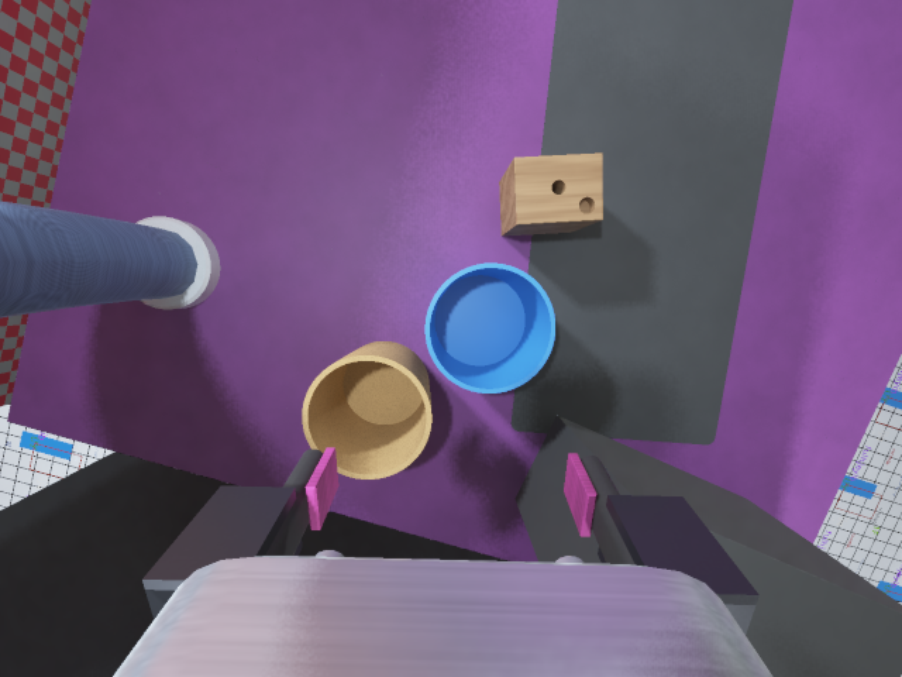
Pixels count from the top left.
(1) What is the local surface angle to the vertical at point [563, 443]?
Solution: 0 degrees
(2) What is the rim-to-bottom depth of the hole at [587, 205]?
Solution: 1.2 cm
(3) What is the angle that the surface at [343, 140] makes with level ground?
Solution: 0 degrees
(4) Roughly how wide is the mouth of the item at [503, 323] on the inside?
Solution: 10.4 cm
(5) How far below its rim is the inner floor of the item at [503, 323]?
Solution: 8.3 cm
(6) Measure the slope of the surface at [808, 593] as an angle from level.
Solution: 0 degrees
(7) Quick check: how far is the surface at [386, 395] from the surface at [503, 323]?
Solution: 14.8 cm
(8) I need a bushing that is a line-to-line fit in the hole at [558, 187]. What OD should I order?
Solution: 1.2 cm
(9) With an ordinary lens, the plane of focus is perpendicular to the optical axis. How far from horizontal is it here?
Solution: 8 degrees
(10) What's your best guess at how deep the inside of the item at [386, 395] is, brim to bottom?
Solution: 10.8 cm
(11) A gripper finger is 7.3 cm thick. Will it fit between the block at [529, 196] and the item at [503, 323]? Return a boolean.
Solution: False
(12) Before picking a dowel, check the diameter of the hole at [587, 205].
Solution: 1.4 cm
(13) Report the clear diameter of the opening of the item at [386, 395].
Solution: 9.5 cm
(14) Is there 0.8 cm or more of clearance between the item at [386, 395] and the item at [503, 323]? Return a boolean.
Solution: True
